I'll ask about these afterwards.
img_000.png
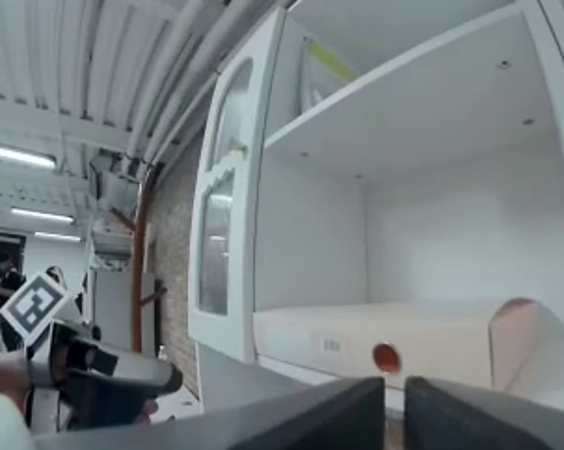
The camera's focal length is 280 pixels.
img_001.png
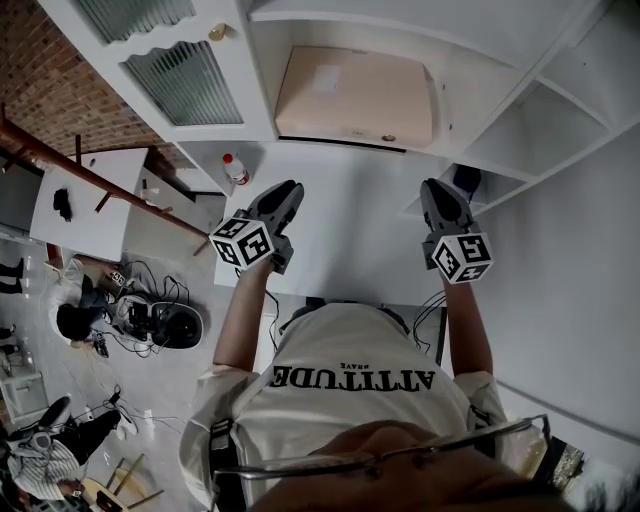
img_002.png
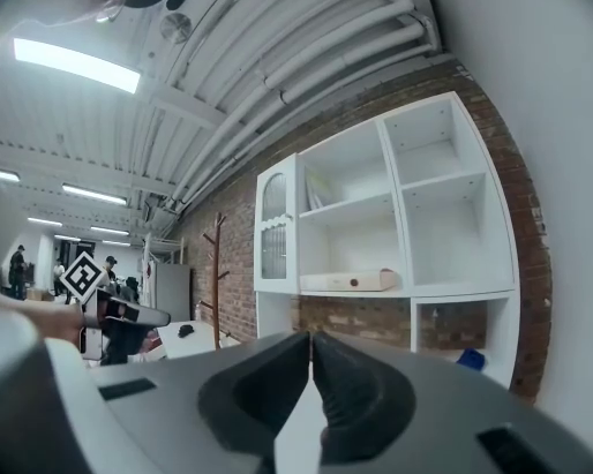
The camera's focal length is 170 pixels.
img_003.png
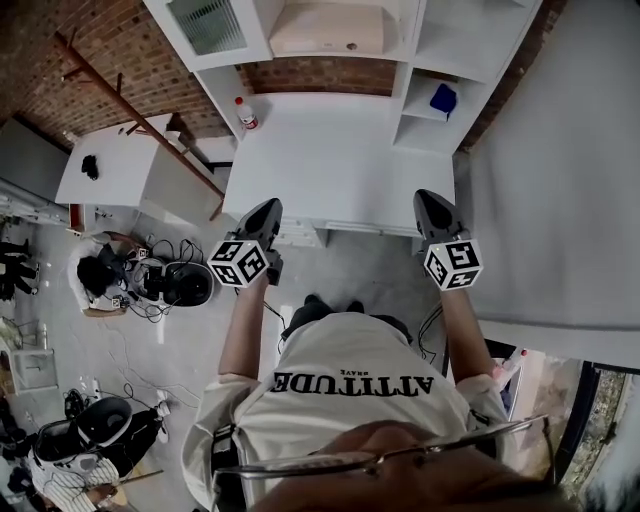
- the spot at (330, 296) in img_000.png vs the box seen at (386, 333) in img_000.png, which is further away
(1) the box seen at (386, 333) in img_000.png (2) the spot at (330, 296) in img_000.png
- (2)
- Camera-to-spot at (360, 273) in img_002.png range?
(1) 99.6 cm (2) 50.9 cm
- (2)
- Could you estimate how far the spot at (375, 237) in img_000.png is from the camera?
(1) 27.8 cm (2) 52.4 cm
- (2)
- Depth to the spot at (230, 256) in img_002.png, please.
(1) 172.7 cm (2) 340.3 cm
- (1)
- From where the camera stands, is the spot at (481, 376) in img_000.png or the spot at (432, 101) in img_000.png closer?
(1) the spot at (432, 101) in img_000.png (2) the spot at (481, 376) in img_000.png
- (2)
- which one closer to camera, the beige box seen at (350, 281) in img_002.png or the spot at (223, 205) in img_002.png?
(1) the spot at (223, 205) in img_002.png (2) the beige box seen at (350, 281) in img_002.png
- (2)
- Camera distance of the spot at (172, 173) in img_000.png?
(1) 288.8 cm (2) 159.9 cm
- (1)
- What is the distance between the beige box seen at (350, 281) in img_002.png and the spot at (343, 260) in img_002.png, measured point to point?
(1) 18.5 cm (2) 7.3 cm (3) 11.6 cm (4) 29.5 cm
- (4)
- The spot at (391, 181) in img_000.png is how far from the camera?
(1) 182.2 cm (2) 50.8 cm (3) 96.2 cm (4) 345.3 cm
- (2)
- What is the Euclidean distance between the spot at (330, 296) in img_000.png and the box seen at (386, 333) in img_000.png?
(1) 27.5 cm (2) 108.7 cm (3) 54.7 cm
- (1)
